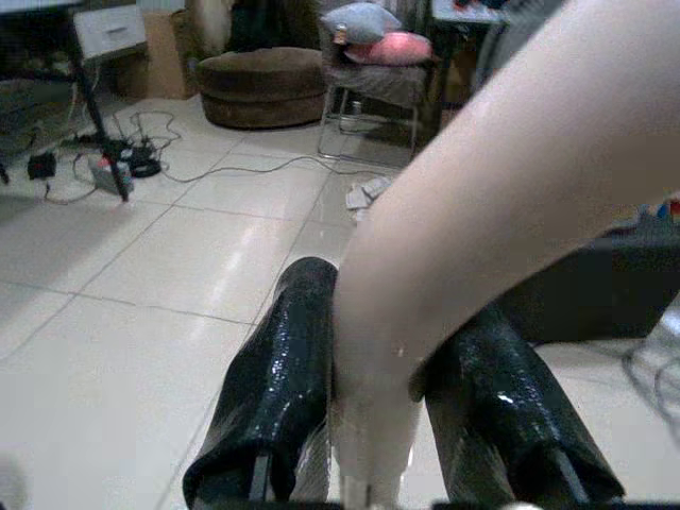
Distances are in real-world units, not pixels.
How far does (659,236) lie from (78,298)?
4.565ft

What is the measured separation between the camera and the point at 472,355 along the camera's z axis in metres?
0.061

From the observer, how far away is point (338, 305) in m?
0.070

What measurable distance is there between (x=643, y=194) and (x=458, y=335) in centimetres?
3.5

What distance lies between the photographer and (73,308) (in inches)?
43.45

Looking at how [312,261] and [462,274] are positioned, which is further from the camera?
[312,261]

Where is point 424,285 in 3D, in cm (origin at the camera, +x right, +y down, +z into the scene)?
(1.2, 0.4, 6.0)

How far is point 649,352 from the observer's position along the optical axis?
1031mm

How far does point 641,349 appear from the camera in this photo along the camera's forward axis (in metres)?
1.036

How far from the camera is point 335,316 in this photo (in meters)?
0.071

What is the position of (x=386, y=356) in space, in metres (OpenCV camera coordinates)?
(0.007, 0.016, 0.067)

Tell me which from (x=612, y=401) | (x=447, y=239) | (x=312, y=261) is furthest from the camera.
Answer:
(x=612, y=401)

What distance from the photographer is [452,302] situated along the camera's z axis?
0.061m

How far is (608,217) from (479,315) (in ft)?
0.080

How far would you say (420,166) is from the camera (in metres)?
0.061

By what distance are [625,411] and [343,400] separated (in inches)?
41.68

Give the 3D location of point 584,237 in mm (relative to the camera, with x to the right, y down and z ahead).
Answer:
(36, -2, 63)

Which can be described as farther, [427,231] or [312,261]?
[312,261]

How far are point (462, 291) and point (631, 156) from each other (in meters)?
0.032

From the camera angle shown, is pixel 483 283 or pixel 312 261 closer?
pixel 483 283

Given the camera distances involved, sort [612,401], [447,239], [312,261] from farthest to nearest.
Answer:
1. [612,401]
2. [312,261]
3. [447,239]

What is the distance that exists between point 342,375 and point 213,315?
1.079 m

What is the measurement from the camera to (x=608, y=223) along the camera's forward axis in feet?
0.216
